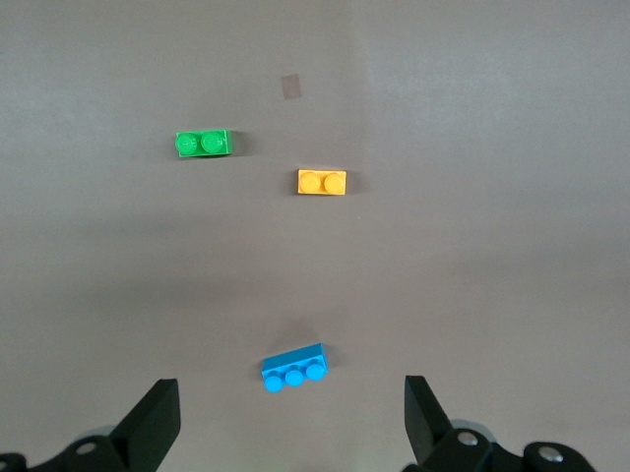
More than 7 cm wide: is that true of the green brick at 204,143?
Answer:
No.
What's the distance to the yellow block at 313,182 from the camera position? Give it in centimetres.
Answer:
49.3
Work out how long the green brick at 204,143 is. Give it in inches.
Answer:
2.7
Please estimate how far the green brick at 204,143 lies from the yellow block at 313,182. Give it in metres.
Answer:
0.145
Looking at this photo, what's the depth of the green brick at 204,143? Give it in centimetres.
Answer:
47.4
